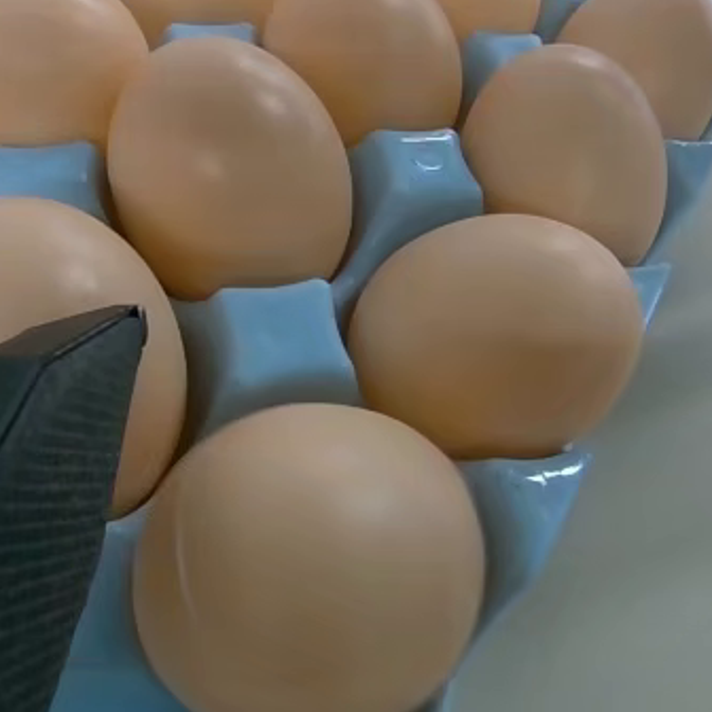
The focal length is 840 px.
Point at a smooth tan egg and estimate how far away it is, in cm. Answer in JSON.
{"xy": [306, 590], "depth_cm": 8.7}
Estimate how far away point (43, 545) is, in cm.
7.1
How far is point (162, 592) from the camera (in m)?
0.09
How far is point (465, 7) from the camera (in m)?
0.19
